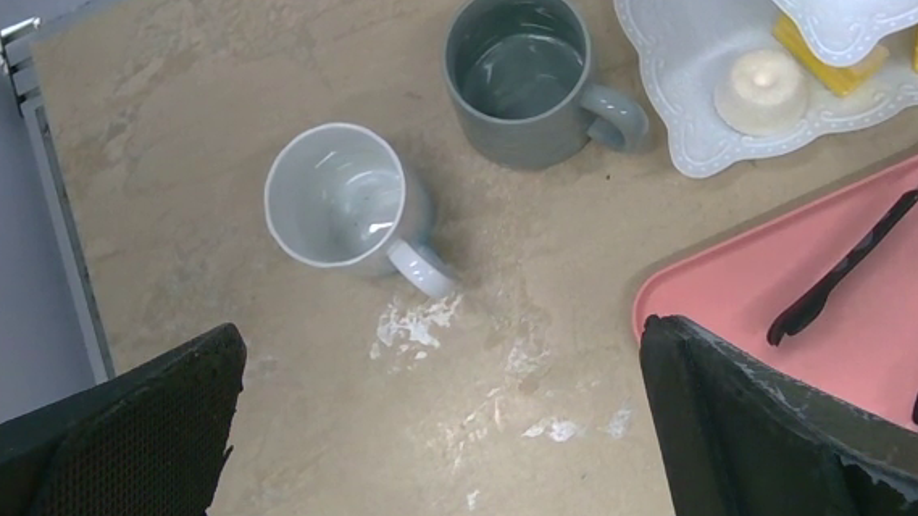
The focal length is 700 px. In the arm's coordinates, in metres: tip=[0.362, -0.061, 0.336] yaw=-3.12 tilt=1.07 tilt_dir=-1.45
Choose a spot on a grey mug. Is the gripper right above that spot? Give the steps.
Grey mug: pixel (528, 31)
Spot straight below the gripper: (559, 363)
Error right in the picture ≈ -0.014 m
Error up in the picture ≈ 0.218 m
Picture right, in the arm's axes = (cos(yaw), sin(yaw)) = (cos(-3.12), sin(-3.12)) = (-1.000, -0.022)
Picture up, in the arm's axes = (-sin(yaw), cos(yaw)) = (0.022, -1.000)
Move = error right × picture right + error up × picture up = -0.014 × (-1.000, -0.022) + 0.218 × (0.022, -1.000) = (0.019, -0.218) m
New position = tip + move = (0.362, -0.061) + (0.019, -0.218) = (0.381, -0.279) m
Length of the move = √(0.019² + (-0.218)²) = 0.219 m
Lined up (within 0.02 m)? 0.219 ≥ 0.02, so no
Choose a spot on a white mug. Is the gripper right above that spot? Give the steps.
White mug: pixel (349, 203)
Spot straight below the gripper: (559, 363)
Error right in the picture ≈ -0.147 m
Error up in the picture ≈ 0.110 m
Picture right, in the arm's axes = (cos(yaw), sin(yaw)) = (cos(-3.12), sin(-3.12)) = (-1.000, -0.022)
Picture up, in the arm's axes = (-sin(yaw), cos(yaw)) = (0.022, -1.000)
Move = error right × picture right + error up × picture up = -0.147 × (-1.000, -0.022) + 0.110 × (0.022, -1.000) = (0.149, -0.107) m
New position = tip + move = (0.362, -0.061) + (0.149, -0.107) = (0.511, -0.168) m
Length of the move = √(0.149² + (-0.107)²) = 0.183 m
Lined up (within 0.02 m)? 0.183 ≥ 0.02, so no
